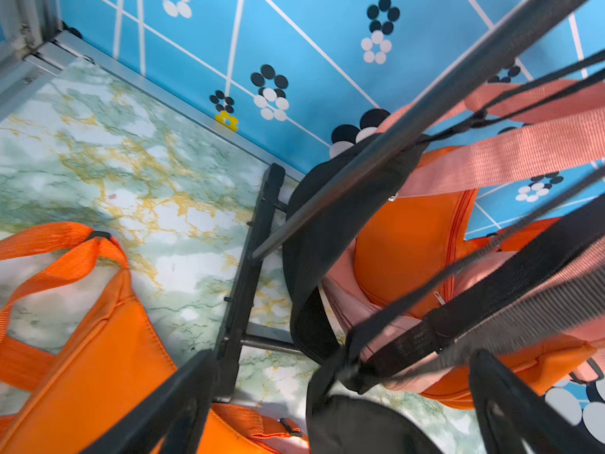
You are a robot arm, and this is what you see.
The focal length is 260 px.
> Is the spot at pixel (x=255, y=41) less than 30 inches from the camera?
Yep
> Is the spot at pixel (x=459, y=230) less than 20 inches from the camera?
Yep
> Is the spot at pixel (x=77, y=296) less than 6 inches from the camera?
Nope
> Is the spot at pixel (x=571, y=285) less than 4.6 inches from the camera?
Nope
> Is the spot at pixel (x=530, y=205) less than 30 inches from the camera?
Yep
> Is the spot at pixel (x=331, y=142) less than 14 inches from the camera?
Nope
